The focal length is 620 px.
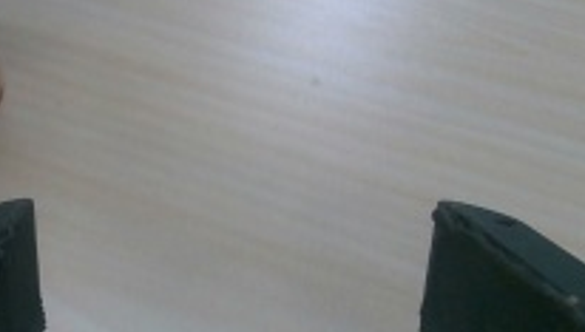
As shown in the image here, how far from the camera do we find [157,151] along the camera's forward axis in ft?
0.742

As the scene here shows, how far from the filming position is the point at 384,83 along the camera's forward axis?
0.863 ft

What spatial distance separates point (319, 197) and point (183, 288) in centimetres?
6.0

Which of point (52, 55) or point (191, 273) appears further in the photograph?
point (52, 55)

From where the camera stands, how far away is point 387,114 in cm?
25.3

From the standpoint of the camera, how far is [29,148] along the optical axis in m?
0.218

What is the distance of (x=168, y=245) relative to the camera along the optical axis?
20.3 cm

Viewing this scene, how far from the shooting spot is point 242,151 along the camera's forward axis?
232 millimetres

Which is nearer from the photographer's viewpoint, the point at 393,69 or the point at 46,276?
the point at 46,276

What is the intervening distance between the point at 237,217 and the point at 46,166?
7.2cm

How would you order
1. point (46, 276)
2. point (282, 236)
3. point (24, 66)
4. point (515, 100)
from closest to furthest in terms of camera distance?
1. point (46, 276)
2. point (282, 236)
3. point (24, 66)
4. point (515, 100)

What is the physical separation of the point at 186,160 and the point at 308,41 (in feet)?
0.271

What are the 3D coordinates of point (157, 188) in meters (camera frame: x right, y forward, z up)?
(-0.048, 0.216, -0.008)

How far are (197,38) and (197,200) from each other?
0.083 metres

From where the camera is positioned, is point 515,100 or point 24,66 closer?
point 24,66

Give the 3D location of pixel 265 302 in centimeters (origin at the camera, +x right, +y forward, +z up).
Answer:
(-0.9, 19.7, -4.3)

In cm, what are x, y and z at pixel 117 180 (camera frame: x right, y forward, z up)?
(-6.3, 21.6, -0.5)

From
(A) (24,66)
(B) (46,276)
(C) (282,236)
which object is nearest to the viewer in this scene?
(B) (46,276)

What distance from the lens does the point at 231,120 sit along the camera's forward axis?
0.240 m

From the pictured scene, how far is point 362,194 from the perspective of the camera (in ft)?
0.749

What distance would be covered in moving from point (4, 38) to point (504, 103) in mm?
208

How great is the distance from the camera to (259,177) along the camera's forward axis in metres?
0.226

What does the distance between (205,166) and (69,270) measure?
63 millimetres
